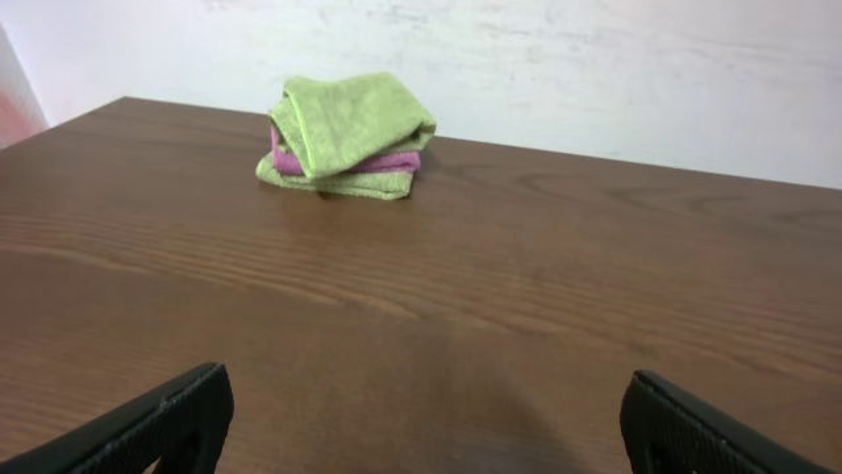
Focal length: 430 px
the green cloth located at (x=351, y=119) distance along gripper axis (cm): 38.6
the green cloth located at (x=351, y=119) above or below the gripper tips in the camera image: above
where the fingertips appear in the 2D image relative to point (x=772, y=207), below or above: below
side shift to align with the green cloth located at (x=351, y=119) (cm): 7.6 left
